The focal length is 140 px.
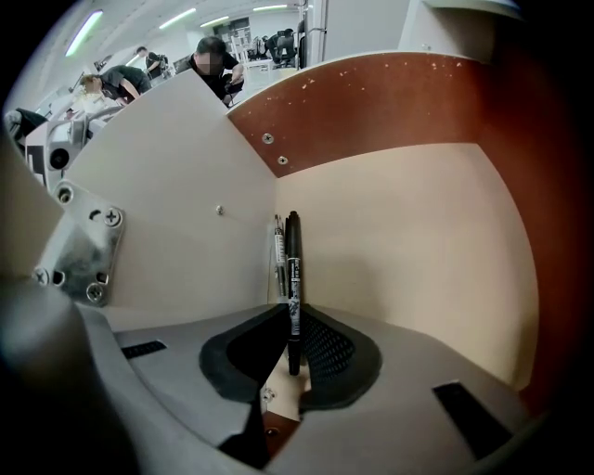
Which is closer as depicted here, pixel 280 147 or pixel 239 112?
pixel 239 112

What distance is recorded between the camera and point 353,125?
105 millimetres

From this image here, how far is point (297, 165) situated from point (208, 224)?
0.388 feet

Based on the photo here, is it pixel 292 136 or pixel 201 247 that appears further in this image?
pixel 292 136

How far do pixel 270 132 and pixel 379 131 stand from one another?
0.344 ft

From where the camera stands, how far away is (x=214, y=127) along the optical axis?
88 millimetres

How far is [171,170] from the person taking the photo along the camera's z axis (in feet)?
0.20

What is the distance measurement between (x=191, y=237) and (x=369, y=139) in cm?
17.1

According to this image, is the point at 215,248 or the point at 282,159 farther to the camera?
the point at 282,159

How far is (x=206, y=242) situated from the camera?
79 mm

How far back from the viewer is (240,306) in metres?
0.10

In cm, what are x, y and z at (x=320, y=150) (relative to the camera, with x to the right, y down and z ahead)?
(2.7, -9.0, 13.4)

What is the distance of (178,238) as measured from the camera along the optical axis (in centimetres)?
6.3

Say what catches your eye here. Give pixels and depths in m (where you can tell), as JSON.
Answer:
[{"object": "black pen", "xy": [293, 264], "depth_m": 0.120}, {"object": "drawer", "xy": [418, 250]}]

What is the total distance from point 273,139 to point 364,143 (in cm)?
9.2

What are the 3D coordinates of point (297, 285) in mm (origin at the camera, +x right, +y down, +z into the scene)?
(2, 41, 114)

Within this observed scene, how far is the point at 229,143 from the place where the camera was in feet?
0.34

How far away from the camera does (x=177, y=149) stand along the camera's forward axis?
0.06m
